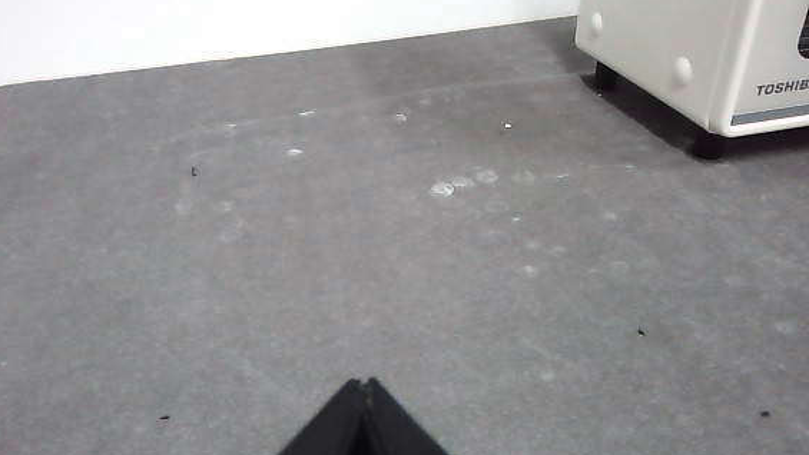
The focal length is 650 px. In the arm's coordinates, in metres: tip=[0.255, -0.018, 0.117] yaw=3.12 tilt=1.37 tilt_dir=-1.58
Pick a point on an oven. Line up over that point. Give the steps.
Oven: pixel (709, 25)
Where the gripper would land: below the image
Gap right in the image ≈ 0.210 m
Gap up in the image ≈ 0.317 m
Image right, in the arm's axes = (cos(yaw), sin(yaw)) = (cos(3.12), sin(3.12)) = (-1.000, 0.022)
Image up, in the arm's axes = (-sin(yaw), cos(yaw)) = (-0.022, -1.000)
Move = gap right * image right + gap up * image up = 0.210 * (-1.000, 0.022) + 0.317 * (-0.022, -1.000) = (-0.217, -0.312) m
Target = tip + move = (0.255, -0.018) + (-0.217, -0.312) = (0.038, -0.330) m
Distance to move = sqrt((-0.217)^2 + (-0.312)^2) = 0.380 m
Lined up before moving (within 0.02 m)? 0.380 >= 0.02, so no
